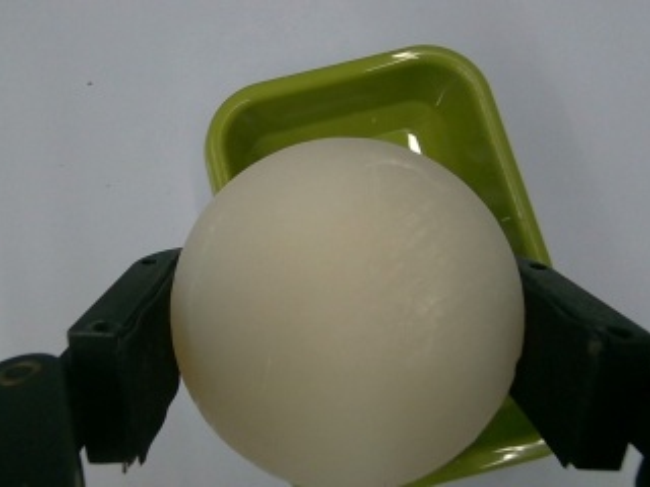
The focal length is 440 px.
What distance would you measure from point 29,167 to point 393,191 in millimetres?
165

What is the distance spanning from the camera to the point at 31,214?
0.549ft

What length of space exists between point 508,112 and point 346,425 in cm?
15.4

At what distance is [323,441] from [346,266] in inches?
1.11

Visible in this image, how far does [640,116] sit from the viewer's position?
182mm

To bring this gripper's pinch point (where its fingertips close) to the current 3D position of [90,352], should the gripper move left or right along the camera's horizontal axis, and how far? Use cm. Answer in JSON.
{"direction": "left", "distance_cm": 3.4}

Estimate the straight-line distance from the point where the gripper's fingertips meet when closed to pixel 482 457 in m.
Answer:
0.07

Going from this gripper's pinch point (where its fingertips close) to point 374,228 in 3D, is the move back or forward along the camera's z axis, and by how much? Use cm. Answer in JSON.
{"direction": "back", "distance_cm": 4.0}

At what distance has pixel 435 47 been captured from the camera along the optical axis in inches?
5.67

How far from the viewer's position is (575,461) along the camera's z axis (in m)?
0.07

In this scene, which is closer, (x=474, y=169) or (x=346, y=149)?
(x=346, y=149)

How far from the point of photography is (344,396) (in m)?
0.07

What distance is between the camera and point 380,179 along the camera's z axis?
0.07 m

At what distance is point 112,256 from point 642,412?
16.3 cm

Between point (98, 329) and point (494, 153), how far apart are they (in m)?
0.12

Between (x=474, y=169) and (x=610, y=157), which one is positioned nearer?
(x=474, y=169)

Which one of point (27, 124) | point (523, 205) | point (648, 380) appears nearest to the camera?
point (648, 380)

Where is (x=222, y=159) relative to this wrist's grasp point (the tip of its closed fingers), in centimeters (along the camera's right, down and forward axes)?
(-3.2, -3.5, 2.4)

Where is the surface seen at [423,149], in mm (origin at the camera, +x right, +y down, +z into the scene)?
(36, -35, 167)

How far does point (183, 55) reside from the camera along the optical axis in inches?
7.18

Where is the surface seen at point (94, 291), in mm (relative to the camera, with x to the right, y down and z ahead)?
(-88, 18, 162)

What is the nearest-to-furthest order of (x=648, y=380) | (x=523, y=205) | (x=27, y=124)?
(x=648, y=380)
(x=523, y=205)
(x=27, y=124)

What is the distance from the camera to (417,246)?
0.240 ft

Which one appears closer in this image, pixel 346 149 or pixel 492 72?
pixel 346 149

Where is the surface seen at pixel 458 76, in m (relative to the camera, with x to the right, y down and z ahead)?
(0.042, -0.054, 0.144)

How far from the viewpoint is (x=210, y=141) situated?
137 millimetres
